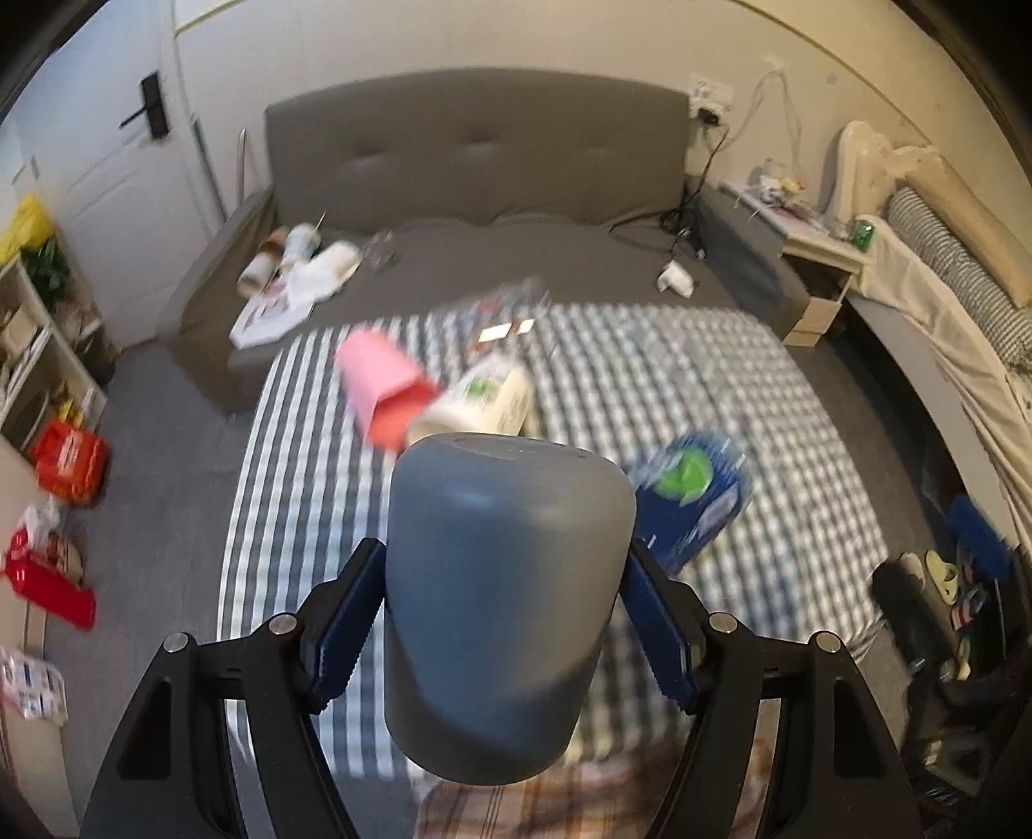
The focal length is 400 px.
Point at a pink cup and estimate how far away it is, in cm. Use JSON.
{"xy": [384, 386], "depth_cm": 26.1}
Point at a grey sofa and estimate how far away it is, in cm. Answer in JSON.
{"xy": [491, 193], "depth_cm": 90.7}
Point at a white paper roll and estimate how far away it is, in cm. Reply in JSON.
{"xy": [484, 396], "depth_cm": 25.6}
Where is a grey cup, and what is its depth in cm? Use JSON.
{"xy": [504, 607], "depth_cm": 8.5}
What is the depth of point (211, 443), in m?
0.924
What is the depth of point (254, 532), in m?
0.257
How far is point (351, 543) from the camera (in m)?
0.258
